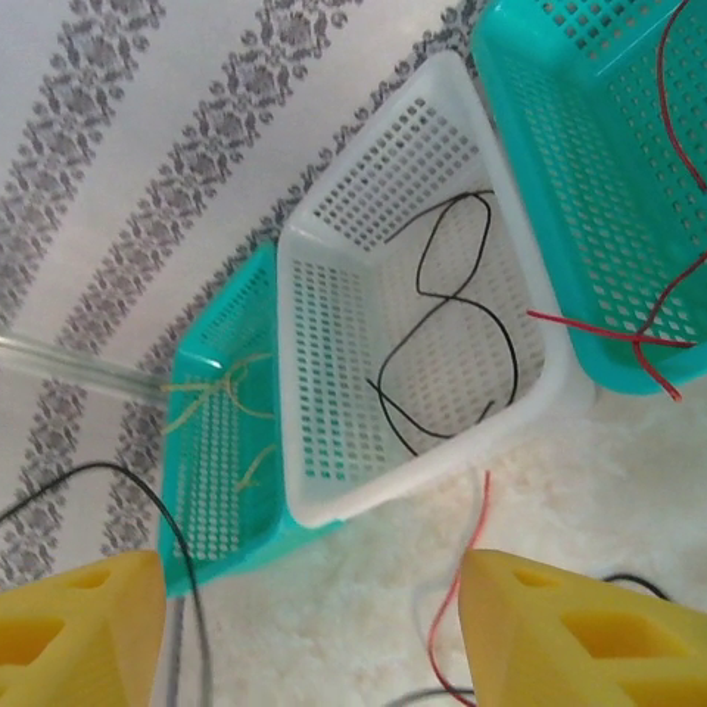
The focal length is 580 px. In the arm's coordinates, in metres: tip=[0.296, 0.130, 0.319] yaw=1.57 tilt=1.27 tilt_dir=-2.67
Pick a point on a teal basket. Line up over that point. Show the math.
Teal basket: pixel (623, 220)
Spot straight below the gripper: right of the image
Error right in the image ≈ -0.021 m
Error up in the image ≈ 0.254 m
Image right, in the arm's axes = (cos(yaw), sin(yaw)) = (cos(1.57), sin(1.57)) = (0.001, 1.000)
Image up, in the arm's axes = (-sin(yaw), cos(yaw)) = (-1.000, 0.001)
Move = error right × image right + error up × image up = -0.021 × (0.001, 1.000) + 0.254 × (-1.000, 0.001) = (-0.254, -0.021) m
New position = tip + move = (0.296, 0.130) + (-0.254, -0.021) = (0.042, 0.109) m
Distance to move = √((-0.254)² + (-0.021)²) = 0.255 m
Lined up before moving (within 0.02 m)? 0.255 ≥ 0.02, so no
